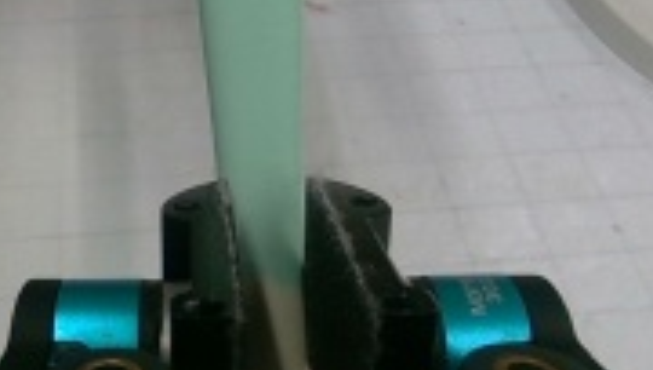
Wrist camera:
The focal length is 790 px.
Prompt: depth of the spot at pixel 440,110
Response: Approximately 10.8 inches.

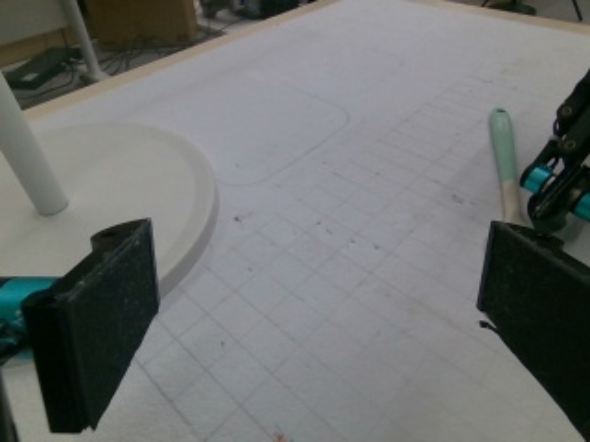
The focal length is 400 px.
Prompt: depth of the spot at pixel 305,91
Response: Approximately 15.2 inches.

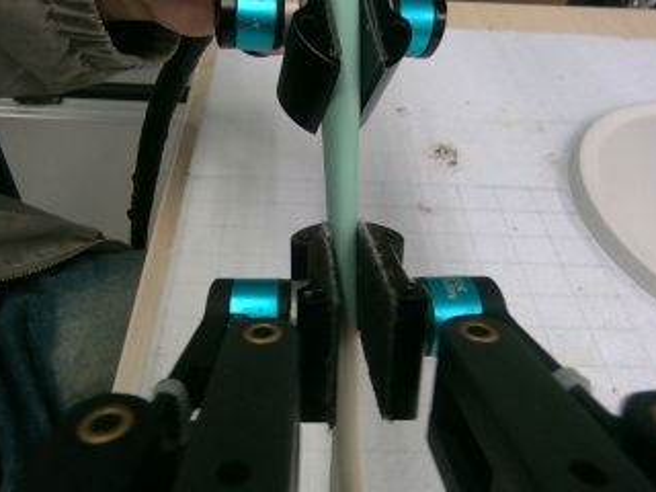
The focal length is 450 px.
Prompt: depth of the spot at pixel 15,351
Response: Approximately 10.8 inches.

